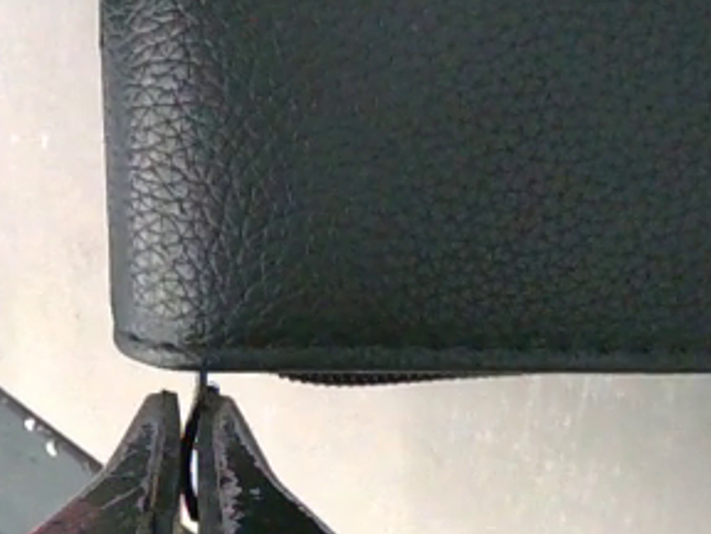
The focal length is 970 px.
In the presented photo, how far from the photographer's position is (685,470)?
6.85 inches

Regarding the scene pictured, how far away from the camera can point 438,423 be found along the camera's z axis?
0.211 metres

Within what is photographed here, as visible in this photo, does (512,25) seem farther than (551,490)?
No

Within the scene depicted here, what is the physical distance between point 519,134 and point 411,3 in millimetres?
22

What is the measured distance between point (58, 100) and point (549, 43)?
21.7 cm

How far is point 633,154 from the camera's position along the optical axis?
0.422 ft

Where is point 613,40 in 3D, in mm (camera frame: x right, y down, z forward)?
(32, -28, 126)

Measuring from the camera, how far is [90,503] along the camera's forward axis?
9.6cm

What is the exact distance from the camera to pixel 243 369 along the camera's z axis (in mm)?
132

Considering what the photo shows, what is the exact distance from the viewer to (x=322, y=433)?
0.778ft

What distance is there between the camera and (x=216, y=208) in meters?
0.127

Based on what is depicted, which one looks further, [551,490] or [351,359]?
[551,490]

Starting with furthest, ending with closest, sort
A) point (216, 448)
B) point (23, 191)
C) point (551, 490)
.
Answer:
point (23, 191) → point (551, 490) → point (216, 448)

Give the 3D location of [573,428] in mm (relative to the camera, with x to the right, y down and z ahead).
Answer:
(40, 30, 188)

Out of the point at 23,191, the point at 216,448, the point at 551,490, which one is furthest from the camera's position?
the point at 23,191

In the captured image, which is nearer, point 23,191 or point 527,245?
point 527,245

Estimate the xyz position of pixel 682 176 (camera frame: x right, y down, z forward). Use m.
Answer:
(0.041, -0.011, 0.129)

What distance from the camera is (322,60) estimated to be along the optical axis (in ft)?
0.412

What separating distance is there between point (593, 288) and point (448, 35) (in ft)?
0.124

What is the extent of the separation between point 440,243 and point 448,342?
0.013m

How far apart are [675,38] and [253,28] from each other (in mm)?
52

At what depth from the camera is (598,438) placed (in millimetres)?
185

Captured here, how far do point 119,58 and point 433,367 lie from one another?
0.059 metres
